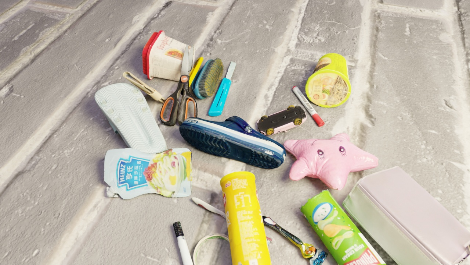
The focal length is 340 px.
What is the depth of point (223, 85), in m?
0.922
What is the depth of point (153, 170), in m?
0.713
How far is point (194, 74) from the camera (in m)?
0.925
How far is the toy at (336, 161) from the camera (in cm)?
72.2
